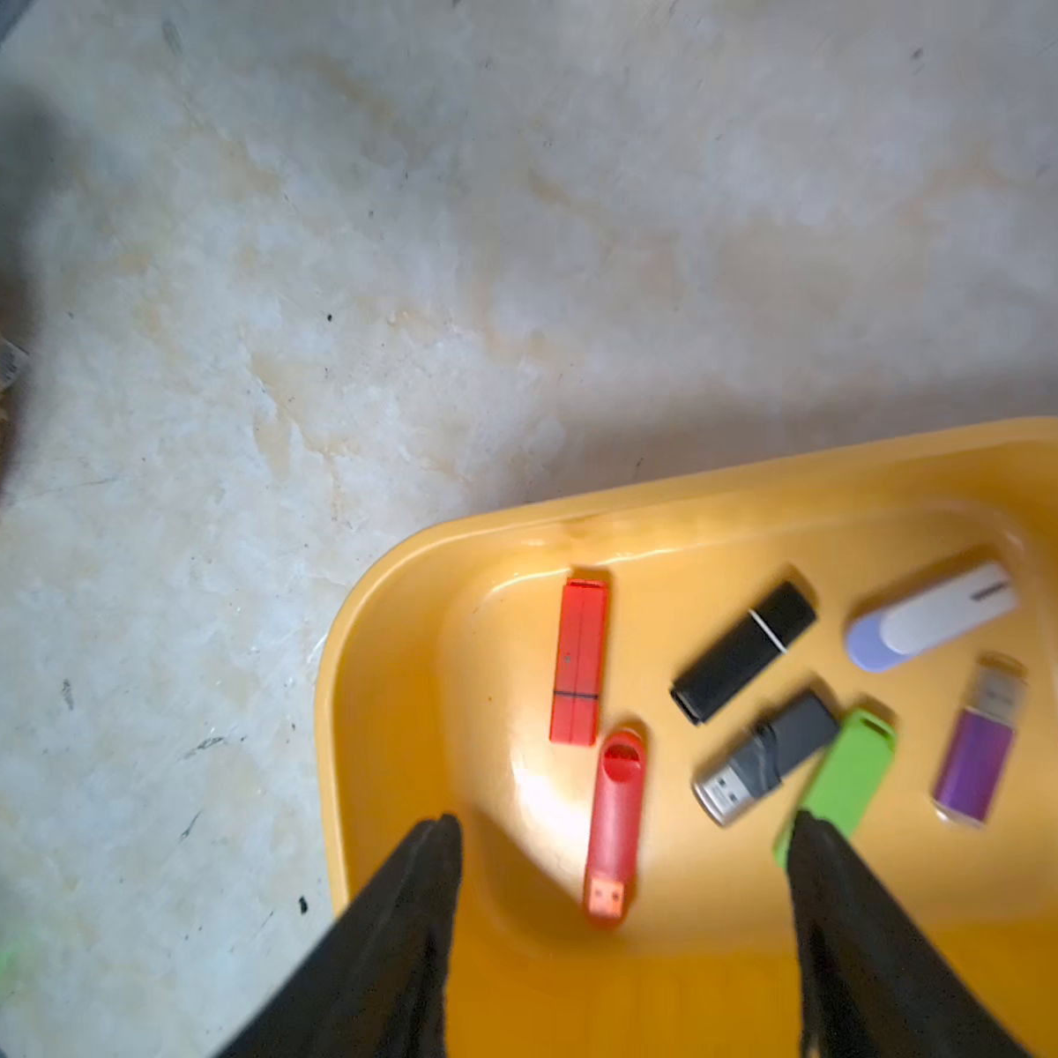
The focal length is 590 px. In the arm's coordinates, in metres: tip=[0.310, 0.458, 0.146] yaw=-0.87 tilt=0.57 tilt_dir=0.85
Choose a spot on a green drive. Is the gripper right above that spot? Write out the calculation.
Green drive: at (850, 768)
Spot straight below the gripper: (642, 709)
Gap right in the picture ≈ 0.069 m
Gap up in the picture ≈ -0.015 m
Picture right, in the arm's axes = (cos(yaw), sin(yaw)) = (cos(-0.87), sin(-0.87)) = (0.645, -0.764)
Picture up, in the arm's axes = (-sin(yaw), cos(yaw)) = (0.764, 0.645)
Move = gap right × picture right + gap up × picture up = 0.069 × (0.645, -0.764) + (-0.015) × (0.764, 0.645) = (0.033, -0.062) m
Goal = tip + move = (0.310, 0.458) + (0.033, -0.062) = (0.343, 0.396) m
Length of the move = √(0.033² + (-0.062)²) = 0.070 m
Lined up (within 0.02 m)? 0.070 ≥ 0.02, so no
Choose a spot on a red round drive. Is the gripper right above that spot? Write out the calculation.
Red round drive: at (616, 778)
Spot straight below the gripper: (642, 709)
Gap right in the picture ≈ -0.008 m
Gap up in the picture ≈ -0.022 m
Picture right, in the arm's axes = (cos(yaw), sin(yaw)) = (cos(-0.87), sin(-0.87)) = (0.645, -0.764)
Picture up, in the arm's axes = (-sin(yaw), cos(yaw)) = (0.764, 0.645)
Move = gap right × picture right + gap up × picture up = -0.008 × (0.645, -0.764) + (-0.022) × (0.764, 0.645) = (-0.022, -0.008) m
Goal = tip + move = (0.310, 0.458) + (-0.022, -0.008) = (0.288, 0.450) m
Length of the move = √((-0.022)² + (-0.008)²) = 0.023 m
Lined up (within 0.02 m)? 0.023 ≥ 0.02, so no
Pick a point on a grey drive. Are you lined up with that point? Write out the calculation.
Grey drive: at (769, 755)
Spot straight below the gripper: (642, 709)
Gap right in the picture ≈ 0.044 m
Gap up in the picture ≈ -0.012 m
Picture right, in the arm's axes = (cos(yaw), sin(yaw)) = (cos(-0.87), sin(-0.87)) = (0.645, -0.764)
Picture up, in the arm's axes = (-sin(yaw), cos(yaw)) = (0.764, 0.645)
Move = gap right × picture right + gap up × picture up = 0.044 × (0.645, -0.764) + (-0.012) × (0.764, 0.645) = (0.019, -0.041) m
Goal = tip + move = (0.310, 0.458) + (0.019, -0.041) = (0.329, 0.417) m
Length of the move = √(0.019² + (-0.041)²) = 0.045 m
Lined up (within 0.02 m)? 0.045 ≥ 0.02, so no
